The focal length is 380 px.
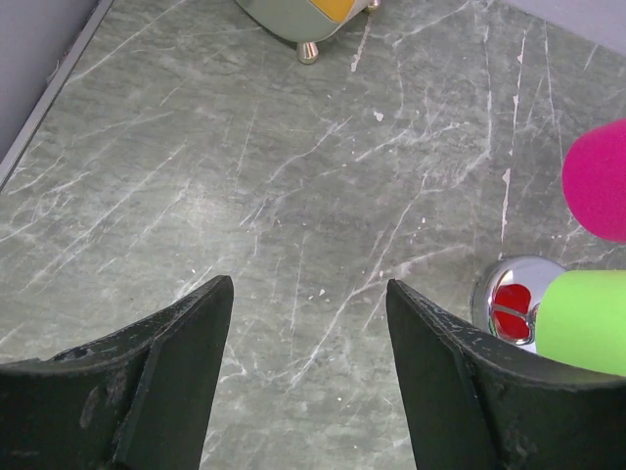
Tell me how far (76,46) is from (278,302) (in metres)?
0.340

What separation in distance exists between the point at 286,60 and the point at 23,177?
0.297 metres

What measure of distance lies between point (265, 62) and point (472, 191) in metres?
0.286

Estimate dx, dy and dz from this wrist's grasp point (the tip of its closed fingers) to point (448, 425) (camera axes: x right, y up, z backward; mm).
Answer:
(29, -22, 66)

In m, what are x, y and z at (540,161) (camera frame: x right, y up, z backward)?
(0.295, 0.099, -0.489)

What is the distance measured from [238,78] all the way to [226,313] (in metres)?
0.352

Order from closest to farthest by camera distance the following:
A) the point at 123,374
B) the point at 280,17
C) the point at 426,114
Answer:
the point at 123,374 → the point at 280,17 → the point at 426,114

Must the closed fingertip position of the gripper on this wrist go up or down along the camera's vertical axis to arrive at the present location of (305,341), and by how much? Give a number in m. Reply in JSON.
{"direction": "down", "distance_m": 0.080}

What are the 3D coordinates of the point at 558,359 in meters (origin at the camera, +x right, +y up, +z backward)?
(0.140, -0.069, -0.214)

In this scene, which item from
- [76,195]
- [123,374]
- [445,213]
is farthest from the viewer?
[445,213]

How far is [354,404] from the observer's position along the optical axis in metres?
0.360

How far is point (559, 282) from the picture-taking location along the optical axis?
0.729 ft

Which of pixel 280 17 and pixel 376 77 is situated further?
pixel 376 77

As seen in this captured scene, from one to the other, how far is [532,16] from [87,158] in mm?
630

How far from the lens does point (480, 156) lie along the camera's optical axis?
1.542 ft

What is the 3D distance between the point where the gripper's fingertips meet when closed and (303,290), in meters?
0.231

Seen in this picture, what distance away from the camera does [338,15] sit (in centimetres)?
35.0

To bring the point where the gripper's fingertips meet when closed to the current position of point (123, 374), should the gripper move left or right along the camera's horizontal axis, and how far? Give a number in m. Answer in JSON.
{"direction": "left", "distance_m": 0.034}

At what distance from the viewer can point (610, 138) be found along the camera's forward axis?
0.764ft

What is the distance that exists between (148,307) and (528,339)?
1.223 feet

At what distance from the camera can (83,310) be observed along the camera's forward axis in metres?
0.331

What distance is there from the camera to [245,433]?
33.4 centimetres

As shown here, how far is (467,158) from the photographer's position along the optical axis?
46.4cm

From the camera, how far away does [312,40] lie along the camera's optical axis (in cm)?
39.9

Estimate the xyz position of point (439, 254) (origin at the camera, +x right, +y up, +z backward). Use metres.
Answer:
(0.141, -0.018, -0.421)

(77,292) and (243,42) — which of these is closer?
(77,292)

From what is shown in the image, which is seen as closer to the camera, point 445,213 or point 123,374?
point 123,374
